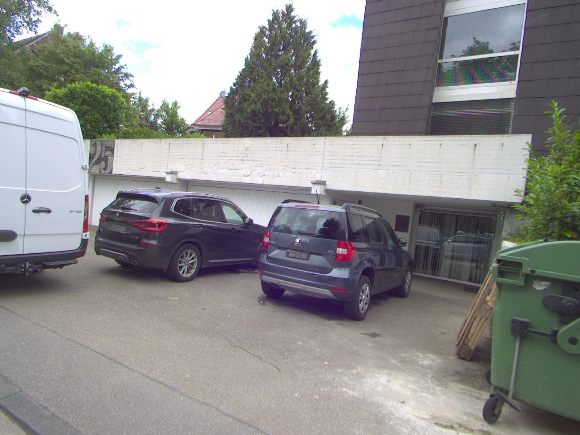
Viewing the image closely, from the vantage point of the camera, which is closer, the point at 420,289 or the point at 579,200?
the point at 579,200

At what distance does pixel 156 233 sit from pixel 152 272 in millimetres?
1533

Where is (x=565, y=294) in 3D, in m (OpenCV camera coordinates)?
(1.94, 0.52, 2.63)

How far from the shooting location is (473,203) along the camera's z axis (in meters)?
8.64

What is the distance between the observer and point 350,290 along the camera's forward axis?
497cm

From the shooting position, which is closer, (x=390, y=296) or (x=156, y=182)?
(x=390, y=296)

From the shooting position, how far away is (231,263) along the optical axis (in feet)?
25.6

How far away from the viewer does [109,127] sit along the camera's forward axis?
15.4 meters

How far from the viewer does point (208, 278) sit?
715 cm

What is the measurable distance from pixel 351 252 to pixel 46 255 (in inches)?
168

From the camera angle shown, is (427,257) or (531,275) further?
(427,257)

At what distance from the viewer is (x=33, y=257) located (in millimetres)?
4572

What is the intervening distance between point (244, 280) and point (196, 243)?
1339 mm

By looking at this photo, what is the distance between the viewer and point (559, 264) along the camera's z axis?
2.61 m

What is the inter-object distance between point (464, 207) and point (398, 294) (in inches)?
163

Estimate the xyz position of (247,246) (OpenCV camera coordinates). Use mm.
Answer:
(-977, 645, 8106)

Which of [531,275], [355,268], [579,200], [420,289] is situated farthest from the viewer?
[420,289]

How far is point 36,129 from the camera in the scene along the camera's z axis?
182 inches

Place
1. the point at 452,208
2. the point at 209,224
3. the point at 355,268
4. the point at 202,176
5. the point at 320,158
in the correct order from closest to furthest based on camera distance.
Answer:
1. the point at 355,268
2. the point at 209,224
3. the point at 320,158
4. the point at 452,208
5. the point at 202,176

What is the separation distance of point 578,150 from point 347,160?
17.2 ft

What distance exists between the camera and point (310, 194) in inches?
404

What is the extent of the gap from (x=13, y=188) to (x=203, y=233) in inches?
125

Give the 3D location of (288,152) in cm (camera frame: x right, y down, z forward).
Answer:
(-6, -173, 997)
